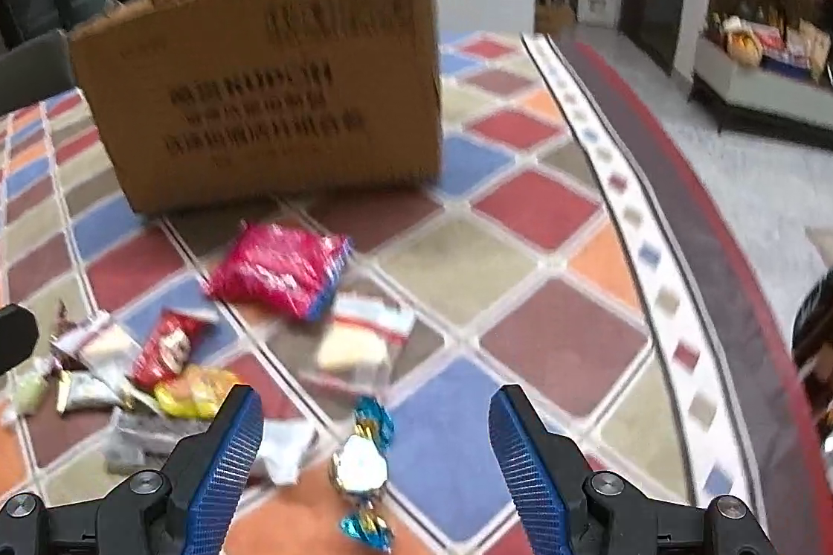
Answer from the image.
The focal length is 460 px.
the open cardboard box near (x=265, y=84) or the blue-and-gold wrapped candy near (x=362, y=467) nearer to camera the blue-and-gold wrapped candy
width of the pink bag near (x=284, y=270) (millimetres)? 50 millimetres
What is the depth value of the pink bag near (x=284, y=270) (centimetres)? 23.8 centimetres
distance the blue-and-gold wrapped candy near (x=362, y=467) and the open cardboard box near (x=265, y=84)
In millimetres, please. 208 millimetres
